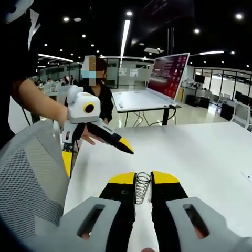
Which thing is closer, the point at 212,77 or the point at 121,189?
the point at 121,189

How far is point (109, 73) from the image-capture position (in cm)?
511.7

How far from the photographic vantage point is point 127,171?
12.15 inches

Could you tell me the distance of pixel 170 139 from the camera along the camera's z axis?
0.473m

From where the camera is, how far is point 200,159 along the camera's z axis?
13.20 inches

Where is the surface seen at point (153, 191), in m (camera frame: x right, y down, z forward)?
(0.019, 0.050, 0.072)

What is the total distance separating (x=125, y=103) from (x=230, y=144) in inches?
23.15

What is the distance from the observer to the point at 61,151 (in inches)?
11.87

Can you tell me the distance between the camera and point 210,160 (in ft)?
1.039

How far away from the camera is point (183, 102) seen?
459.7 cm

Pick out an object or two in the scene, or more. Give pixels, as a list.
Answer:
- spring (142, 192)

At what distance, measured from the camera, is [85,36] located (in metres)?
3.065

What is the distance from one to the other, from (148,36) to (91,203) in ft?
15.383

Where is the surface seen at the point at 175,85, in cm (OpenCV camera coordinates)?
(20.9, -17.8, 42.7)

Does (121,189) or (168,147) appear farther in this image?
(168,147)

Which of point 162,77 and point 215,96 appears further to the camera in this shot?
point 215,96

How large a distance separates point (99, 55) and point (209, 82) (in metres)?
6.074

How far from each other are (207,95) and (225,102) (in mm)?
1307
